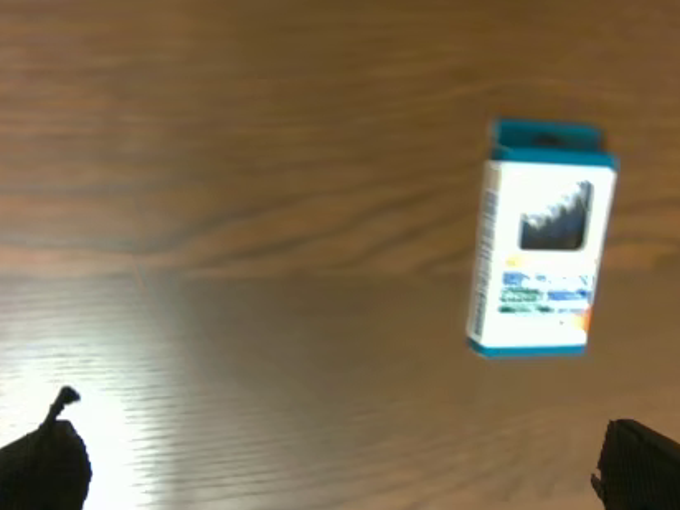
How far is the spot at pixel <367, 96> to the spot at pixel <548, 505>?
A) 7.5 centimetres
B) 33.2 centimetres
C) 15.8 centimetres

B

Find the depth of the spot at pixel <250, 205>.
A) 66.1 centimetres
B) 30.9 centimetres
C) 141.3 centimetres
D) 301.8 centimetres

B

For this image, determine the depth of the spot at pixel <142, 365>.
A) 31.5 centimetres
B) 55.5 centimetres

A

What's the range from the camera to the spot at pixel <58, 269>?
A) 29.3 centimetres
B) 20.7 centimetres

A

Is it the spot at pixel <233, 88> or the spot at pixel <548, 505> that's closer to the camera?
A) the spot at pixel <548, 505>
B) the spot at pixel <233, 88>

B

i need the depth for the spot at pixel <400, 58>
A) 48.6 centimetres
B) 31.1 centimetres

B

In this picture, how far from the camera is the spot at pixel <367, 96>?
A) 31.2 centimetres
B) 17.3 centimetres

A

